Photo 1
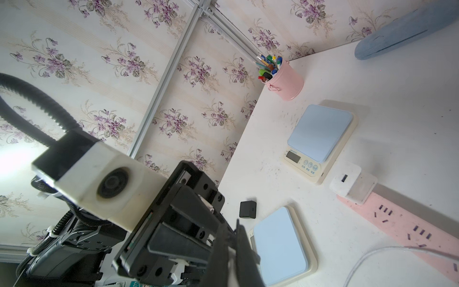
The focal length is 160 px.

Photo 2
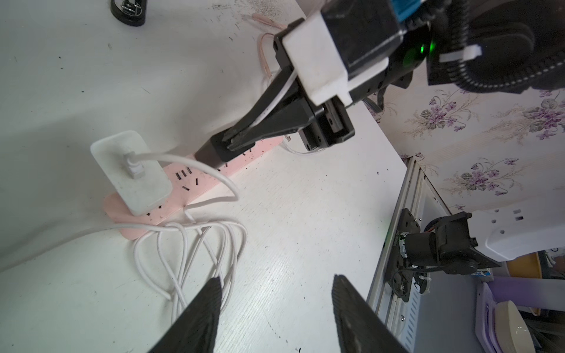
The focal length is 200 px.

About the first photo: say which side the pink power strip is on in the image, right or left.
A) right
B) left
A
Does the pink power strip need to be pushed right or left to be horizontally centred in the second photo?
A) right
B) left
A
